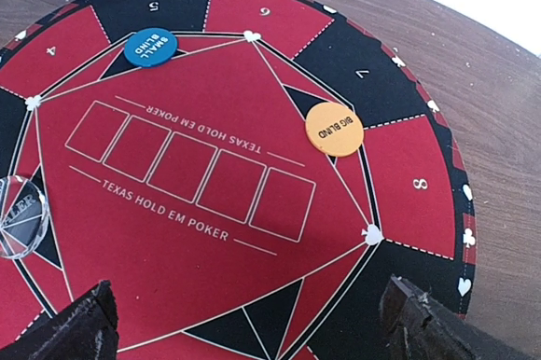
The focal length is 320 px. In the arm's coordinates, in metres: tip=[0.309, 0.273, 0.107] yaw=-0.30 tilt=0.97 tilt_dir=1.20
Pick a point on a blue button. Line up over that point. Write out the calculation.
Blue button: at (152, 47)
Spot straight below the gripper: (238, 308)
Offset right in the picture ≈ -0.077 m
Offset up in the picture ≈ 0.205 m
Picture right, in the arm's axes = (cos(yaw), sin(yaw)) = (cos(-0.30), sin(-0.30)) = (0.955, -0.296)
Picture up, in the arm's axes = (-sin(yaw), cos(yaw)) = (0.296, 0.955)
Move = offset right · picture right + offset up · picture up = -0.077 · (0.955, -0.296) + 0.205 · (0.296, 0.955) = (-0.013, 0.219) m
New position = tip + move = (0.309, 0.273) + (-0.013, 0.219) = (0.296, 0.492) m
Length of the move = √((-0.013)² + 0.219²) = 0.219 m
Lined up already (within 0.02 m)? 0.219 ≥ 0.02, so no
